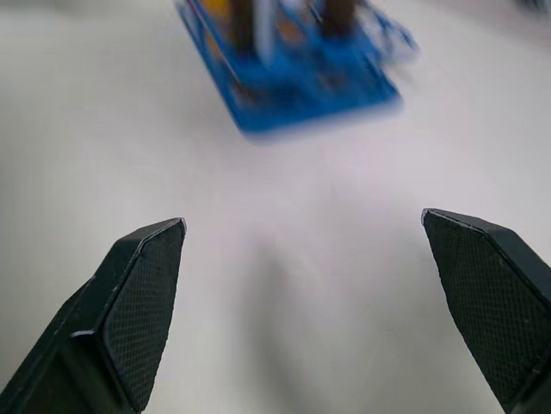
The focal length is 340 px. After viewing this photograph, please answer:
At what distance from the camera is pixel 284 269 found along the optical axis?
0.158 metres

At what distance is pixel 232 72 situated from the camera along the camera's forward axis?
204 millimetres

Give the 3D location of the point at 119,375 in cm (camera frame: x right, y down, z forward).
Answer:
(-2.7, 3.0, 6.0)

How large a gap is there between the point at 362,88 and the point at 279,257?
0.480 ft

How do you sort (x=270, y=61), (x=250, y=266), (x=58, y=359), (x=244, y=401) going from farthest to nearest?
(x=270, y=61) → (x=250, y=266) → (x=244, y=401) → (x=58, y=359)

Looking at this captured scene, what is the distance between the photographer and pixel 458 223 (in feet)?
0.273

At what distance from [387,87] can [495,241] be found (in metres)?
0.212

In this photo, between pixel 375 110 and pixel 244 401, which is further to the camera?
pixel 375 110

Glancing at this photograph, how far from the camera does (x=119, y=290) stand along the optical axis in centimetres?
6.2

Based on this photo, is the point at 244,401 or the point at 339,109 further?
the point at 339,109

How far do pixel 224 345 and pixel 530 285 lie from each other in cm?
10.6

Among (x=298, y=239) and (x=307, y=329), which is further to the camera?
(x=298, y=239)

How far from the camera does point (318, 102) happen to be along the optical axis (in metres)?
0.228

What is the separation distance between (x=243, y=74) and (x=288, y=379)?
162 millimetres

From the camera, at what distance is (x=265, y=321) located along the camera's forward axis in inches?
5.59

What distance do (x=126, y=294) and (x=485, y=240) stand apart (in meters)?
0.074

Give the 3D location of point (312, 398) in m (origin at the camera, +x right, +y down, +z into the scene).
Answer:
(0.015, 0.070, 0.123)

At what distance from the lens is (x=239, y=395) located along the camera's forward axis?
0.122 meters

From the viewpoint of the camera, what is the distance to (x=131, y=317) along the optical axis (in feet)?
0.213

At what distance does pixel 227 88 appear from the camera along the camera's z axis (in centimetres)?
24.4

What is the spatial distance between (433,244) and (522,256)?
0.031 meters

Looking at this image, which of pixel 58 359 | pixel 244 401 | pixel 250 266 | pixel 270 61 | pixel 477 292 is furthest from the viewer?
pixel 270 61

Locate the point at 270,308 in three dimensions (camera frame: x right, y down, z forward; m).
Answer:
(0.000, 0.044, 0.146)
